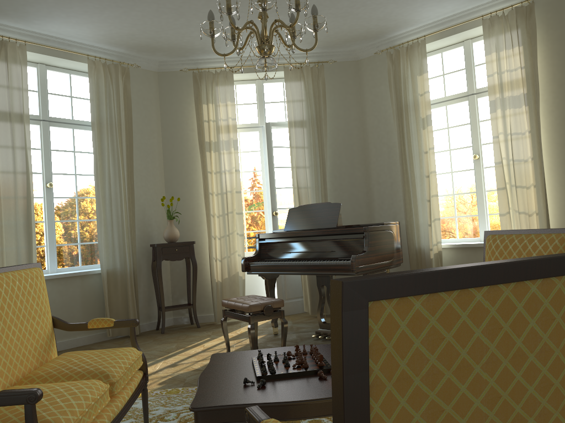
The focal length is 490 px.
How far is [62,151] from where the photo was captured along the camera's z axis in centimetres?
604

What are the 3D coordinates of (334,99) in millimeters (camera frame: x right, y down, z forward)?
(731, -1565, 6856)

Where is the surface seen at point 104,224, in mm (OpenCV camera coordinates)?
(-2159, 157, 5918)

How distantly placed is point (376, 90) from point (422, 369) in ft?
20.4

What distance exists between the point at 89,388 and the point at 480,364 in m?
1.74

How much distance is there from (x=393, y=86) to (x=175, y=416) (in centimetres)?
476

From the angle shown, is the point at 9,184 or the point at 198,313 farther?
the point at 198,313

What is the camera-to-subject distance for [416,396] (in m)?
0.90

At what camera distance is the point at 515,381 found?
98cm

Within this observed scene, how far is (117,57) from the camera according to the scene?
6.28m

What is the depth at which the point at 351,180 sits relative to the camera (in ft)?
22.4

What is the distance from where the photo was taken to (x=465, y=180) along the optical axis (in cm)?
621

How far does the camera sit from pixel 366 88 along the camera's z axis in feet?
22.3

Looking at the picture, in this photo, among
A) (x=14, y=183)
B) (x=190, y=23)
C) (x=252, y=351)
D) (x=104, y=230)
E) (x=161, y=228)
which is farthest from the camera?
(x=161, y=228)

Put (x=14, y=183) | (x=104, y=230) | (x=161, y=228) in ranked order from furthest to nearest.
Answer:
(x=161, y=228), (x=104, y=230), (x=14, y=183)

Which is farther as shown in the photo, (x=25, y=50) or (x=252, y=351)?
(x=25, y=50)

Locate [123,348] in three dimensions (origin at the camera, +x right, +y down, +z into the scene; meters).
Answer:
(-0.91, 0.78, 2.80)

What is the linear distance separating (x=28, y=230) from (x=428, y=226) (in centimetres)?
450

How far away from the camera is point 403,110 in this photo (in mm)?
6227

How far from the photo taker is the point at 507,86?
539 centimetres

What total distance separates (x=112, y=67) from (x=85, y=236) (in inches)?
84.5

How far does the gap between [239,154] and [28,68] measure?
2.85 metres

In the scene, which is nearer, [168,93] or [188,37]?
[188,37]
